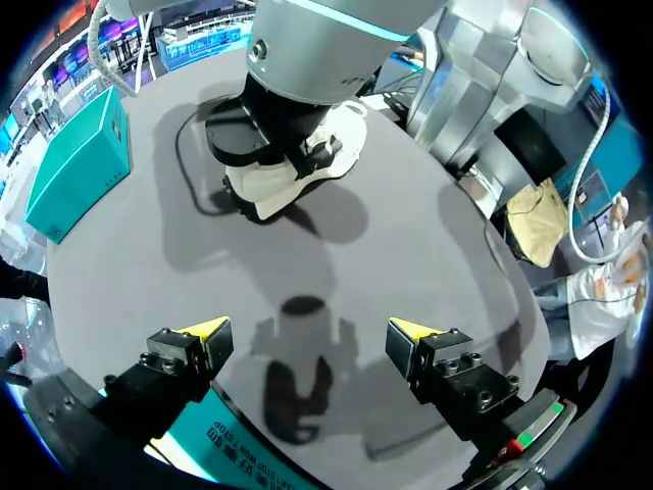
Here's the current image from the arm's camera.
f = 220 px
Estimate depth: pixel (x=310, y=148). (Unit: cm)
23.3 cm.
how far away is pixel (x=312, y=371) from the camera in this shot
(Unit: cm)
24.7 cm.
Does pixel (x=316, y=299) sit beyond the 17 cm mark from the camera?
Yes.
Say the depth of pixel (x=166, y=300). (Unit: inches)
9.8 in.
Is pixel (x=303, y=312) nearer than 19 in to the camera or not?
Yes.
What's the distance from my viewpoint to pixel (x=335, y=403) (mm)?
230 mm.
